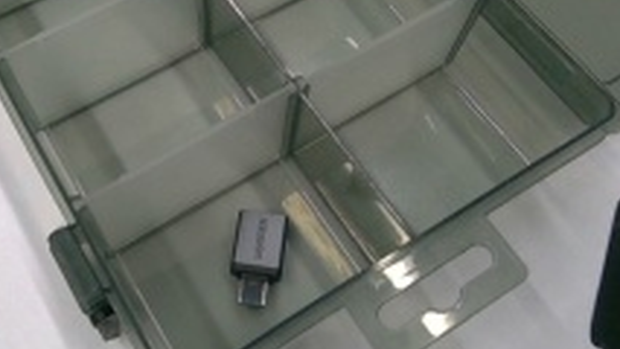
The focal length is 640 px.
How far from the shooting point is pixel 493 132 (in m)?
0.210

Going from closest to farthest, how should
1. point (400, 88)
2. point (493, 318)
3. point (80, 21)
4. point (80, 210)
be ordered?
point (80, 210), point (80, 21), point (493, 318), point (400, 88)

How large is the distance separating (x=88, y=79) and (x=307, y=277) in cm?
8.8

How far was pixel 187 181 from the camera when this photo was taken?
169 mm

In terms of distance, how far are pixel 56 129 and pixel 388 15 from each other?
11.9cm

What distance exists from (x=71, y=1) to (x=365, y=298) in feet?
0.480

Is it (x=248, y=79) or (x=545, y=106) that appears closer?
(x=248, y=79)

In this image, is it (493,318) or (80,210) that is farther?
(493,318)

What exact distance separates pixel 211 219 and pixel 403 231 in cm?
6.3

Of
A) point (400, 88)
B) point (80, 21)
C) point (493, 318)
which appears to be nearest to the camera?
point (80, 21)

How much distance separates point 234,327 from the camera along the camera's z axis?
177mm

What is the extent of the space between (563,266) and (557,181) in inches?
1.06

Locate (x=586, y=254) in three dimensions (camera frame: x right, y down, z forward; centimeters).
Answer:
(8.0, 2.3, 20.0)

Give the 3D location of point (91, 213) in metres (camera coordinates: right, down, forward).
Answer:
(-0.053, 0.010, 0.149)

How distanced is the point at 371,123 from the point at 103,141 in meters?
0.085

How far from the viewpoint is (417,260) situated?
0.504ft

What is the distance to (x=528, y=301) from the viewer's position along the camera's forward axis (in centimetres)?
19.2

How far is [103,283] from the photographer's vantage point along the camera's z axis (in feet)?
0.470

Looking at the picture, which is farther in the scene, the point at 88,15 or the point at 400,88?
the point at 400,88

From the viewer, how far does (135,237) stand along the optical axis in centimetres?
17.9

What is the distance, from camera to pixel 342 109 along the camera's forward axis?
7.61 inches

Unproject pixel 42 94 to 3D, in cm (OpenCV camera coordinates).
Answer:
(-7.9, -2.4, 17.8)

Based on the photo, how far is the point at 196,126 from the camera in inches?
7.85
